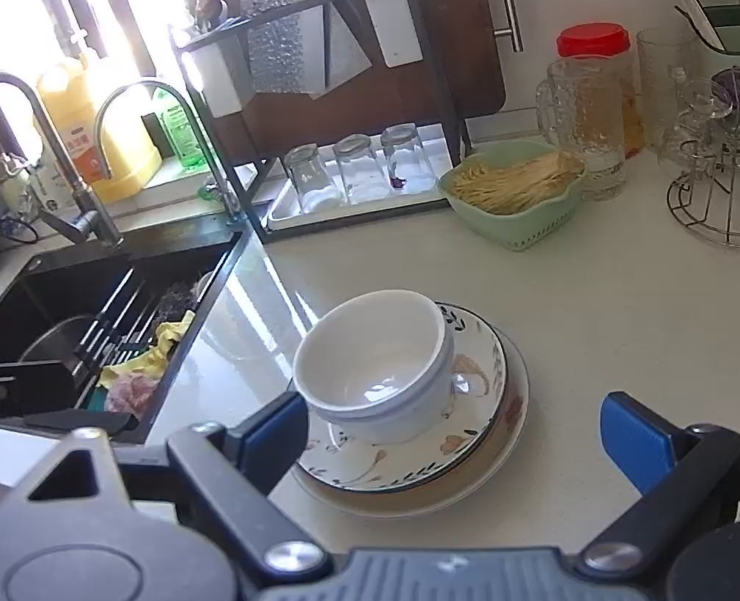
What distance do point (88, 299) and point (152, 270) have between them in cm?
24.6

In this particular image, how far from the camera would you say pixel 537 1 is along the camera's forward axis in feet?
1.925

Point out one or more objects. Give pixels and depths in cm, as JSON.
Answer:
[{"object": "bowls", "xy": [372, 367], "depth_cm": 43.7}]

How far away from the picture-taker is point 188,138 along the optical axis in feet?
2.938

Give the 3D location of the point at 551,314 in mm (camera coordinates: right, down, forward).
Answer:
(164, 14, 472)

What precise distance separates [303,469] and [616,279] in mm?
329

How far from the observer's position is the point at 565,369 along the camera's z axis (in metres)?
0.423

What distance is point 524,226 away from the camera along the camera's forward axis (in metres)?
0.511

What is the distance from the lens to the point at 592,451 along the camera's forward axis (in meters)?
0.360

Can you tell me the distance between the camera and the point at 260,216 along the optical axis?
0.787m

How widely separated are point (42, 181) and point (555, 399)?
115.2 cm

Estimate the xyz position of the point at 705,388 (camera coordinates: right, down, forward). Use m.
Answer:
(0.255, 0.072, 0.357)

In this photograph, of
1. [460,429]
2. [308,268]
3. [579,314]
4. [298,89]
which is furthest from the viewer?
[308,268]

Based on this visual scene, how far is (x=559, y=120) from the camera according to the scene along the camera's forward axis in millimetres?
551

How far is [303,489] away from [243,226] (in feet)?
1.657

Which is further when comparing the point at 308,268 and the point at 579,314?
the point at 308,268

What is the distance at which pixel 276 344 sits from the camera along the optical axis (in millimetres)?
569

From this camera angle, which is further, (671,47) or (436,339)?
(671,47)
